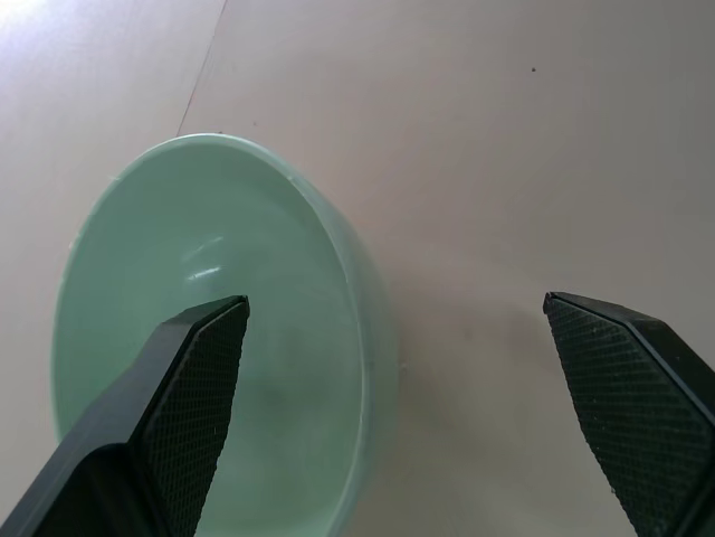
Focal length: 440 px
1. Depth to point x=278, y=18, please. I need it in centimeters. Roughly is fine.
19 cm
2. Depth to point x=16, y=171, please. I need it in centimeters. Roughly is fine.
29 cm
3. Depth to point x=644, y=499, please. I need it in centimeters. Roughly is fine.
7 cm
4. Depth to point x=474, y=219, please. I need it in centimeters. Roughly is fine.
13 cm
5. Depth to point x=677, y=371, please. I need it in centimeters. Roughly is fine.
6 cm
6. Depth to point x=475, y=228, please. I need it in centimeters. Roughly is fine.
13 cm
